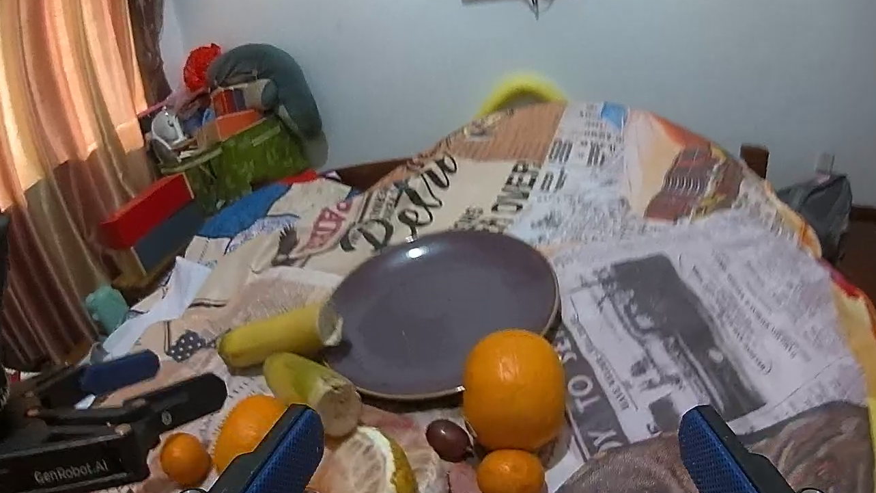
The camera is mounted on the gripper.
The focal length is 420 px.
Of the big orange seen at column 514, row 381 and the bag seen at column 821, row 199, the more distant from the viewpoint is the bag.
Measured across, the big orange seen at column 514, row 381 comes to 5.1 cm.
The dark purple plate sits 34.6 cm from the camera.
